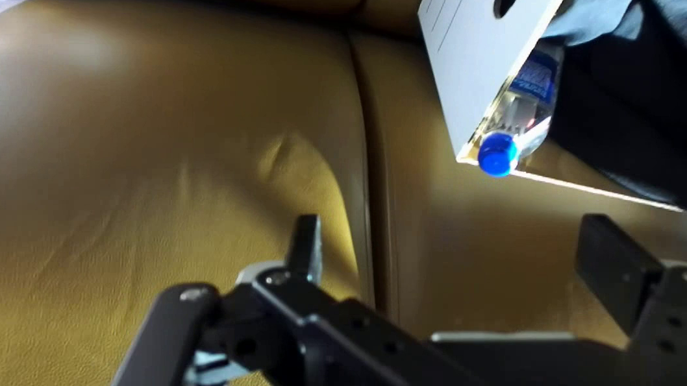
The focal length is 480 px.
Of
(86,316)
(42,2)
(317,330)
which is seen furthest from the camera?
(42,2)

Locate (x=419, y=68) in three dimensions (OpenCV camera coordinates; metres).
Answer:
(0.094, -0.153, 0.578)

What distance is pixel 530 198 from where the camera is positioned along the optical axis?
18.83 inches

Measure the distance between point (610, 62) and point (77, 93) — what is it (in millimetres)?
467

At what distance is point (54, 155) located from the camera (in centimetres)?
35.8

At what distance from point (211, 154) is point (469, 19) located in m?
0.29

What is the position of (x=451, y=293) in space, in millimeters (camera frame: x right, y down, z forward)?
(96, 89, 418)

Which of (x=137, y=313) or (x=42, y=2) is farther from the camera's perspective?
(x=42, y=2)

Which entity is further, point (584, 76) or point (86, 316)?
point (584, 76)

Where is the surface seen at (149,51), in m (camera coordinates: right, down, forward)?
(-0.178, -0.131, 0.444)

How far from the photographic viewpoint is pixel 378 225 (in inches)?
16.98

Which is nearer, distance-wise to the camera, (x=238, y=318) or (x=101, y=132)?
(x=238, y=318)

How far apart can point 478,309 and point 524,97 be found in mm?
193

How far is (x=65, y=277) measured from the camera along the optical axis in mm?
320

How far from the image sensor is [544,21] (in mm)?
359

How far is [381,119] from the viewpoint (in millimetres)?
501

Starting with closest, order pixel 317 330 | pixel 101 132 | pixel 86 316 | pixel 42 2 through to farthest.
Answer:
1. pixel 317 330
2. pixel 86 316
3. pixel 101 132
4. pixel 42 2

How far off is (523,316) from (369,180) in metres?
0.19

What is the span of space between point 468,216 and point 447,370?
397mm

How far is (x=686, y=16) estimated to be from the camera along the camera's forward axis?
36.9cm

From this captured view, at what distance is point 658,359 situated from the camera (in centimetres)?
7.9

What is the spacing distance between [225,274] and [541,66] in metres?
0.33

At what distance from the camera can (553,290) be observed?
0.44m
